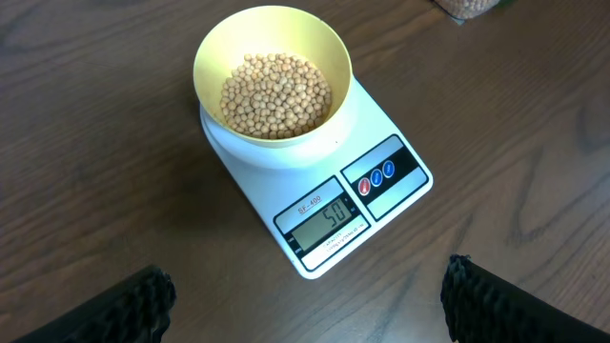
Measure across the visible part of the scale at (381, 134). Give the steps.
Physical size ≈ 15.1 cm
Edges: (248, 199), (379, 106)
Size in the image = √((379 − 248)² + (199 − 106)²) = 161 px
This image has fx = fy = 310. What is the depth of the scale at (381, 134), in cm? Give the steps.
Depth = focal length × physical size ÷ size in the image = 310 × 15.1 ÷ 161 = 29.1 cm
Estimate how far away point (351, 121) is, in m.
0.283
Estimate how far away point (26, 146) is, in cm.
28.4
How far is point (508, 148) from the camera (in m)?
0.321
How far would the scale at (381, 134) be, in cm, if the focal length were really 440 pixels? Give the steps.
Depth = focal length × physical size ÷ size in the image = 440 × 15.1 ÷ 161 = 41.3 cm
